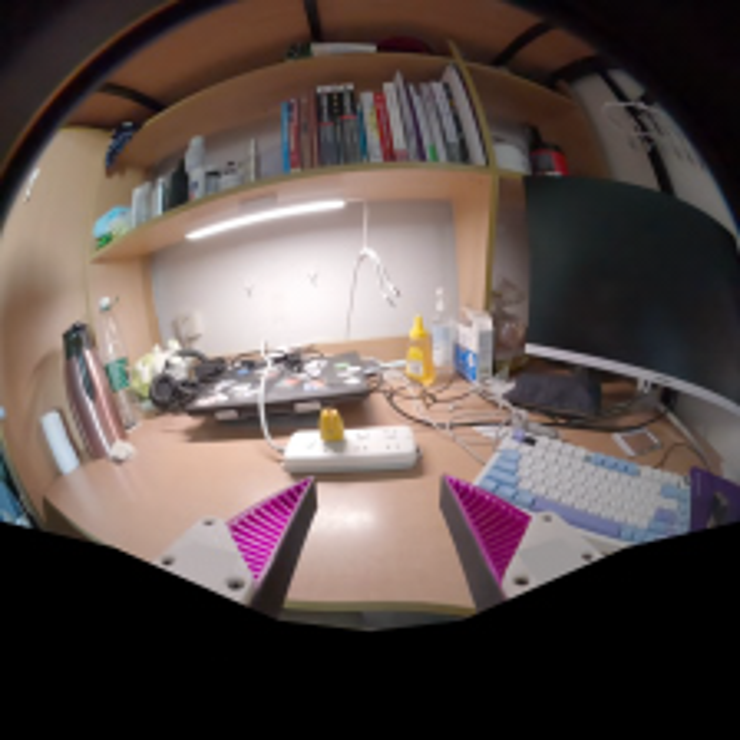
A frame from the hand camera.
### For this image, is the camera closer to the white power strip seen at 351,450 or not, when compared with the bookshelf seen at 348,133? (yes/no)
yes

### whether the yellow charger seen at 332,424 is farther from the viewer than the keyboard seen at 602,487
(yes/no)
yes

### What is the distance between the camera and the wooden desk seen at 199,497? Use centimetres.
31.9

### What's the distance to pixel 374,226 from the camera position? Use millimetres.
817

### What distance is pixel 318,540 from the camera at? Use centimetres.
26.5

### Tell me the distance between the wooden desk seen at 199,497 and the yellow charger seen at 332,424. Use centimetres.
22.1

